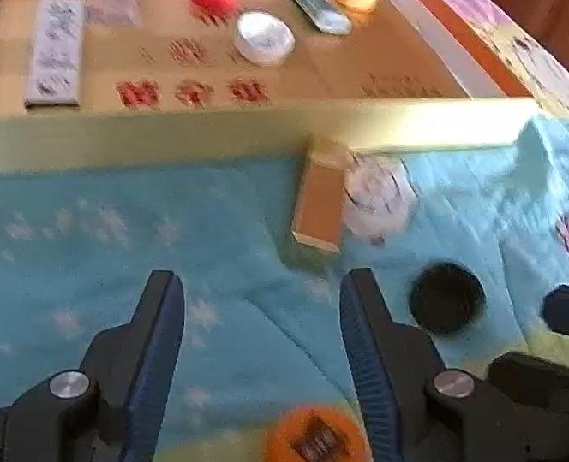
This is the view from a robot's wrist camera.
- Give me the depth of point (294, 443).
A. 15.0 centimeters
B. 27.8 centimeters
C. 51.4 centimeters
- A. 15.0 centimeters
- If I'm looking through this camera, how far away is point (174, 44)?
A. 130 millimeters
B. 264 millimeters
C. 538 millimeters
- B. 264 millimeters
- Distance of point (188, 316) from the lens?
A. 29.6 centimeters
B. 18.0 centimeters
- B. 18.0 centimeters
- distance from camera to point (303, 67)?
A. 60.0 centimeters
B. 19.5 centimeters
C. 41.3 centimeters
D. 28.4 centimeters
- D. 28.4 centimeters
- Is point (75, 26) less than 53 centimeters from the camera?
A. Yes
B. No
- A. Yes
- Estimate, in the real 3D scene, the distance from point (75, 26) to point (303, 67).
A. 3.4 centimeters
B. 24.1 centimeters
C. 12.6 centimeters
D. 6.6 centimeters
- C. 12.6 centimeters
